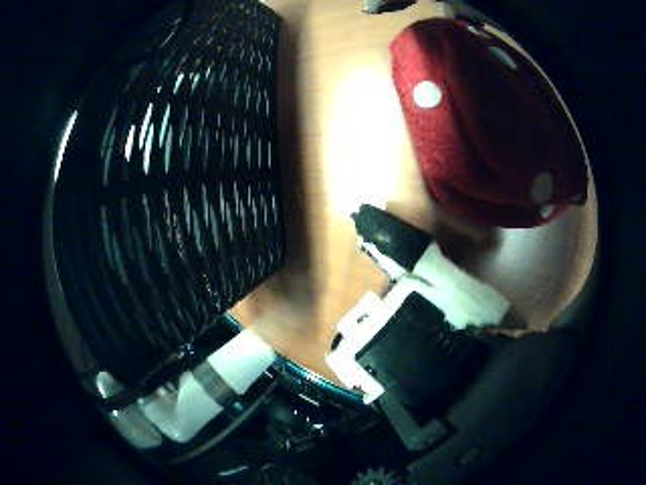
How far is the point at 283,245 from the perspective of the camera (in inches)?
4.61

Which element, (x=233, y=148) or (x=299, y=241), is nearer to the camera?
(x=233, y=148)

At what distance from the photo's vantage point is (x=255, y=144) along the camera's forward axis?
82mm

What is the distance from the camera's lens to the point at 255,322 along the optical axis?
0.646ft

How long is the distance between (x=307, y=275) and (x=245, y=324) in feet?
0.658

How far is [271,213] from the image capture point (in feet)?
0.335

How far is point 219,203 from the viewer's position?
0.220ft

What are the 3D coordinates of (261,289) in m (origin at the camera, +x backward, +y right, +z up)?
(-0.159, -0.067, -0.058)

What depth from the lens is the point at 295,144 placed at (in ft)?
0.303

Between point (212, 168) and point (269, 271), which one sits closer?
point (212, 168)

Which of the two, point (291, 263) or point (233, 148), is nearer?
point (233, 148)

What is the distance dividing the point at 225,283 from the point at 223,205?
0.142 feet

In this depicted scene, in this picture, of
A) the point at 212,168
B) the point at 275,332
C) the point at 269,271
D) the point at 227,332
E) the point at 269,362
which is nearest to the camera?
the point at 212,168

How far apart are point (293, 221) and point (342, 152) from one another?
5.8 cm

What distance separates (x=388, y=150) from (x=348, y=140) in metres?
0.024

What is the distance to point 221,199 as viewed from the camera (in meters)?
0.068

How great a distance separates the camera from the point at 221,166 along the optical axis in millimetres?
65

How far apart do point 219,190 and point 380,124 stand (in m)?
0.092

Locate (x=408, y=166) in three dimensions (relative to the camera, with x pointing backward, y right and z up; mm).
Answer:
(-67, 45, 37)

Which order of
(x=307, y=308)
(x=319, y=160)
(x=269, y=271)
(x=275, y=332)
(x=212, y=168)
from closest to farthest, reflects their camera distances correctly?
(x=212, y=168)
(x=319, y=160)
(x=269, y=271)
(x=307, y=308)
(x=275, y=332)

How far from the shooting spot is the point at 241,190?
0.258 feet

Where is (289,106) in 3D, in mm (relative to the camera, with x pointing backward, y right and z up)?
(-86, -23, 95)
